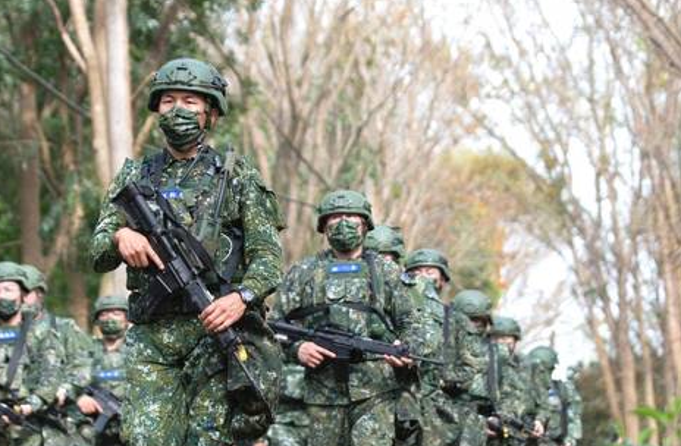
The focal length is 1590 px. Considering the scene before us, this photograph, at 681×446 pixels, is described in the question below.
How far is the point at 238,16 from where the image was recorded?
22.8 meters

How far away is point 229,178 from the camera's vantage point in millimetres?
7201

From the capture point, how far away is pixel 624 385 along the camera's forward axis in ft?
102

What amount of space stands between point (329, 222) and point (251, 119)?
14.8 meters

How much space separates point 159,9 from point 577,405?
9262 millimetres

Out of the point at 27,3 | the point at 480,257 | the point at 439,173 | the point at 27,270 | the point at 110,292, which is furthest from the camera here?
the point at 480,257

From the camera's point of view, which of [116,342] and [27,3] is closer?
[116,342]

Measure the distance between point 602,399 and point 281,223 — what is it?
3789cm

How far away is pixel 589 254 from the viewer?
2828 centimetres

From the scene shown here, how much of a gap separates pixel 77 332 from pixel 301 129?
10.0 m

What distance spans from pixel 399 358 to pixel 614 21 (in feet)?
47.5

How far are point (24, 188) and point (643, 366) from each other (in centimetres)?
1377

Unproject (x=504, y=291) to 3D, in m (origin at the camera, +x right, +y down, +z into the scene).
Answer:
(4.20, 1.75, 40.85)

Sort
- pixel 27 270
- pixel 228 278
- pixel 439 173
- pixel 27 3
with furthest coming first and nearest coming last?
pixel 439 173 → pixel 27 3 → pixel 27 270 → pixel 228 278

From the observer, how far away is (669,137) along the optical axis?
25.0 metres

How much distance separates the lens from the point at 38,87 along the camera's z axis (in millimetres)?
23653

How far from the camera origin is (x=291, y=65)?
71.0 ft

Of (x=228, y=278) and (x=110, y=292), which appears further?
(x=110, y=292)

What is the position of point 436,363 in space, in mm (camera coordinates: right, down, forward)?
(608, 887, 10062)

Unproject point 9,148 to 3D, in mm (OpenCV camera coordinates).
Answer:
(-5057, -1132, 24366)

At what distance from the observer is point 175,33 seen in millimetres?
22938

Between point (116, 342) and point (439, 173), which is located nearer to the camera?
point (116, 342)

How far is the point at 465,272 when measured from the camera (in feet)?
123
